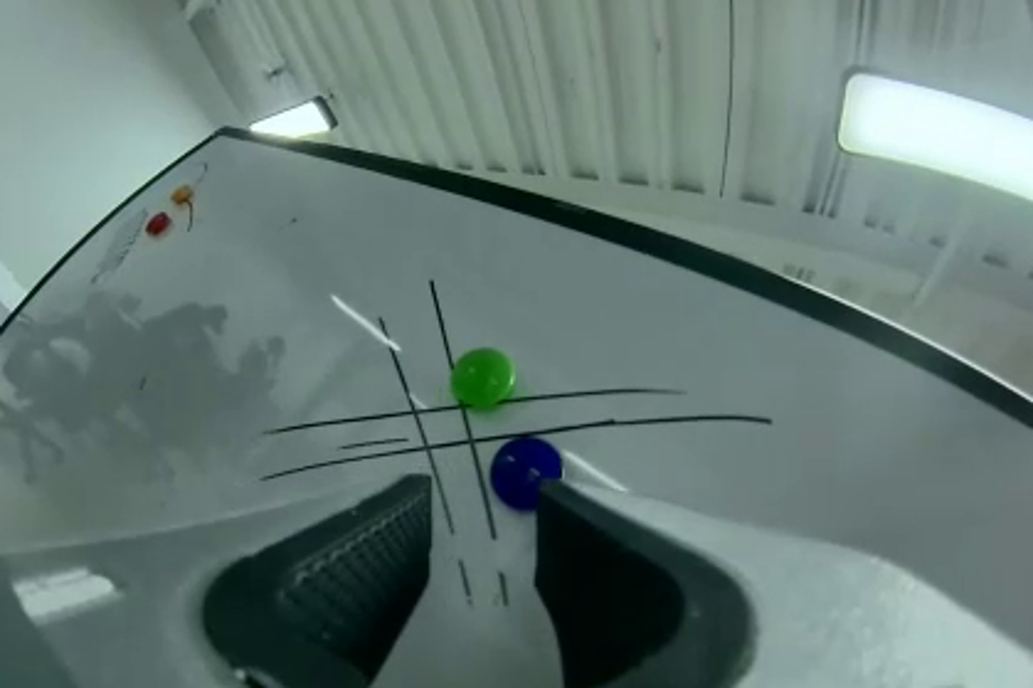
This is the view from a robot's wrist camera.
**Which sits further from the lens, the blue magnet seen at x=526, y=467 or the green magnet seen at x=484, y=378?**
I'd go with the green magnet.

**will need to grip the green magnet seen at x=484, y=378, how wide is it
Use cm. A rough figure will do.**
Around 3 centimetres across.

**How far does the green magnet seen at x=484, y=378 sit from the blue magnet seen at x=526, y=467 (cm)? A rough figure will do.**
About 4 centimetres, straight-line.

